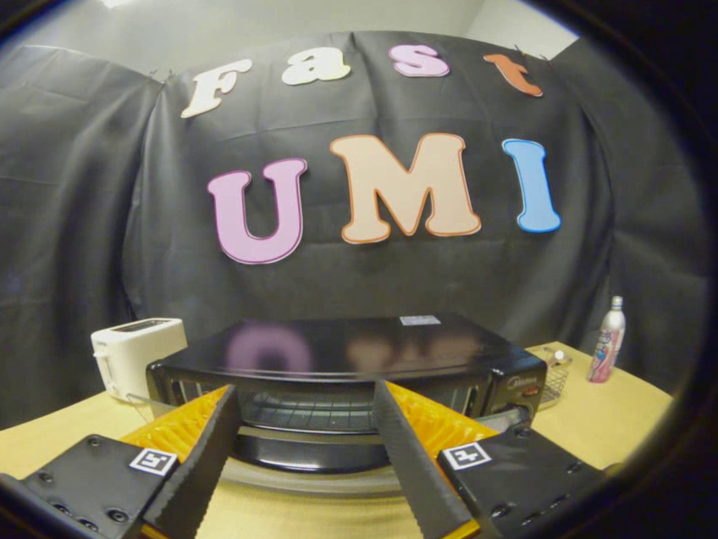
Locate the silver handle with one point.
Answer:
(312, 480)

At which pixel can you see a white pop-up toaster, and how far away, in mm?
[135,358], 344 mm

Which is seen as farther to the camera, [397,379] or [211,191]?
[211,191]

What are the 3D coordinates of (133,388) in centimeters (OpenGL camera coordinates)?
(-39.2, -24.6, -32.7)

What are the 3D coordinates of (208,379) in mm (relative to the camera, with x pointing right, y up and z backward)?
(-106, -91, -164)

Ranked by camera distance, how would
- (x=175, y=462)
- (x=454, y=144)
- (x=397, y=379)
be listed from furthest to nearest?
(x=454, y=144)
(x=397, y=379)
(x=175, y=462)

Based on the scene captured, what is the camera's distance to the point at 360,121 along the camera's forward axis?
0.66 meters

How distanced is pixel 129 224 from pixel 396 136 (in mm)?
854

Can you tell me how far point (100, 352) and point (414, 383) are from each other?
20.63 inches

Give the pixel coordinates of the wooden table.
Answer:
(609, 422)

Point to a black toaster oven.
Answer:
[345,347]

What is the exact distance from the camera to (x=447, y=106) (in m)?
0.64

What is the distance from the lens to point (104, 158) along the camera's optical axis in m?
0.53

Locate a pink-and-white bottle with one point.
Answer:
(607, 340)

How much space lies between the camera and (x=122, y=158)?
599 millimetres

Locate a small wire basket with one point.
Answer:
(556,380)

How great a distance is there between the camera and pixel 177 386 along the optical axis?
0.556 ft

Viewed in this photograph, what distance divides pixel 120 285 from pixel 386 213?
818 millimetres

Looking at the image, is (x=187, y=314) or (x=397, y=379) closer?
(x=397, y=379)

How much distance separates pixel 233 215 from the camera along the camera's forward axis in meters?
0.68

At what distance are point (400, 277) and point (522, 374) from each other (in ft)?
1.66

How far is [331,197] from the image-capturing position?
0.66 m

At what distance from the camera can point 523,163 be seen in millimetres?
631
